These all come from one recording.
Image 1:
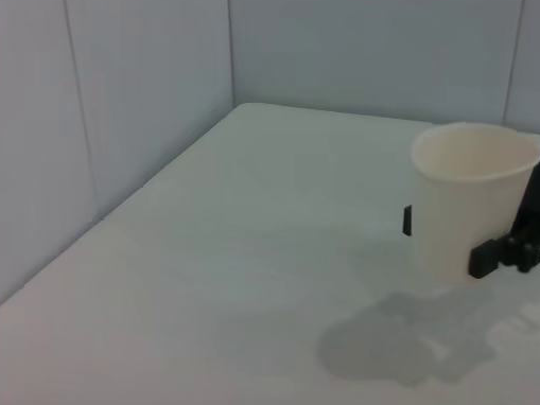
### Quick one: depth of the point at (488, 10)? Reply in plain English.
Roughly 80.4 centimeters.

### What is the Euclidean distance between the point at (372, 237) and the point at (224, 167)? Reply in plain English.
Close to 22.3 centimeters.

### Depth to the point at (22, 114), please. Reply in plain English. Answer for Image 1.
The camera is 51.4 centimeters from the point at (22, 114).

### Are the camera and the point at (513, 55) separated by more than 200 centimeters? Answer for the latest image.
No.

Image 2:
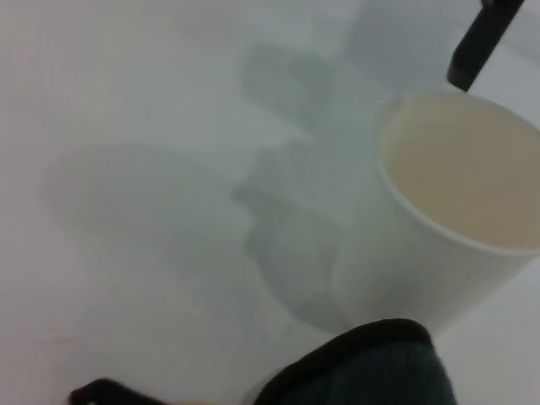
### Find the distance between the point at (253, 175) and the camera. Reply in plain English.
The point at (253, 175) sits about 29.1 centimeters away.

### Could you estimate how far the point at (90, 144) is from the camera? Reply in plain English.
27.8 centimeters, roughly.

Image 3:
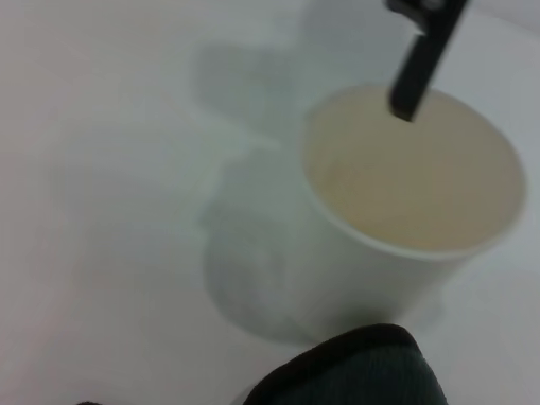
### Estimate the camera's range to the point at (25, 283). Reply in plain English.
It's 24.0 centimeters away.

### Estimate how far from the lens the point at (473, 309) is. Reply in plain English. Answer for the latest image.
It's 26.3 centimeters away.

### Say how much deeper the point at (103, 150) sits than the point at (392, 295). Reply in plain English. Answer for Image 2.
Around 5.6 centimeters deeper.

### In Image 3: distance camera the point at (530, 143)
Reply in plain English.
Estimated at 33.1 centimeters.

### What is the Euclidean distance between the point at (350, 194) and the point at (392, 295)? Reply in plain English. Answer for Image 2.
Roughly 8.4 centimeters in a straight line.

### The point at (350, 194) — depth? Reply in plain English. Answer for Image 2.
Roughly 29.8 centimeters from the viewpoint.

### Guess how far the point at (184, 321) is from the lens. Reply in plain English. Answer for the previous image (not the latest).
Depth: 23.7 centimeters.

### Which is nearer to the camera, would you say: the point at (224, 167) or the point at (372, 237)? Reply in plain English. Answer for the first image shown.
That would be the point at (372, 237).

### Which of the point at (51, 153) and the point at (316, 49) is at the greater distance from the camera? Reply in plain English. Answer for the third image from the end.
Looks like the point at (316, 49).

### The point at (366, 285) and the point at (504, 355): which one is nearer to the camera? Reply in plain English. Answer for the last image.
The point at (366, 285), I think.

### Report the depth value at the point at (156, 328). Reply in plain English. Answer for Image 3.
The point at (156, 328) sits about 23.7 centimeters away.

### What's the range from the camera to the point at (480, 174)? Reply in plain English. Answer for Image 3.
Depth: 20.9 centimeters.

